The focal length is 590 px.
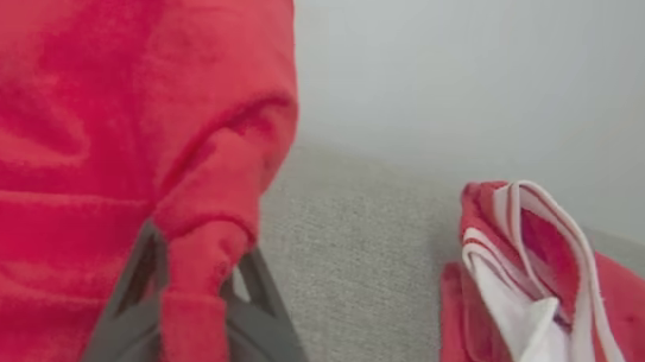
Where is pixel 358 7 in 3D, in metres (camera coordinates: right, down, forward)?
(0.022, -0.111, 0.390)

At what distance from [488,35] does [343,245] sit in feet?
0.72

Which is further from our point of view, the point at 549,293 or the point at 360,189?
the point at 360,189

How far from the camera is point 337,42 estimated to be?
15.89 inches

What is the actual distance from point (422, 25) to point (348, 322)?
9.74 inches

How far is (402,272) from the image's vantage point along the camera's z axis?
9.28 inches

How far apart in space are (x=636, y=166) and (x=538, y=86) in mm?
97

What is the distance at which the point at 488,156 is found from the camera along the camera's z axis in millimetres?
448

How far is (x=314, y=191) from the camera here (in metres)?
0.26

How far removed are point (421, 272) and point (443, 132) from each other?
0.706ft

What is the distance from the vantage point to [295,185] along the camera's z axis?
0.26 meters

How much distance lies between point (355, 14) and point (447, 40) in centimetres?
6.1

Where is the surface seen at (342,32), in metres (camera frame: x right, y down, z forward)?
(0.012, -0.098, 0.400)

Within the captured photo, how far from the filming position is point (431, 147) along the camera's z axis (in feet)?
1.47

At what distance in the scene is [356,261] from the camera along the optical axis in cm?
23.0

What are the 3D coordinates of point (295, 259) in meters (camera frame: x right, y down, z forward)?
(-0.010, 0.029, 0.217)

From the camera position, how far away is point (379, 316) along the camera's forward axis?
0.695ft

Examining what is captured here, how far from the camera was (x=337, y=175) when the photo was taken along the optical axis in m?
0.27

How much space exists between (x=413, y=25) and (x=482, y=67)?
0.178 ft
